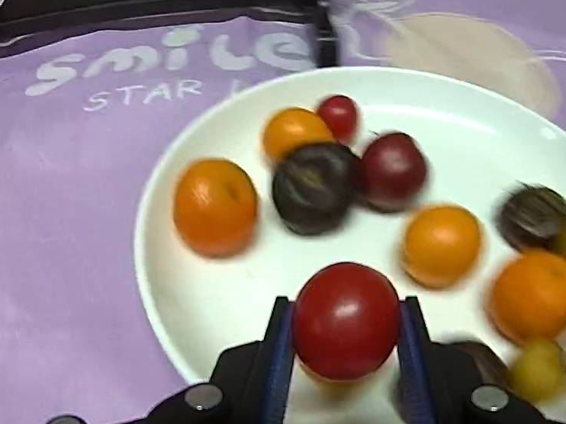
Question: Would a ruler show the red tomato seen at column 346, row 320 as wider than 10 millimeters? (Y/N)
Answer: Y

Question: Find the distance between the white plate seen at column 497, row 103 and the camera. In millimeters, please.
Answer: 294 millimeters

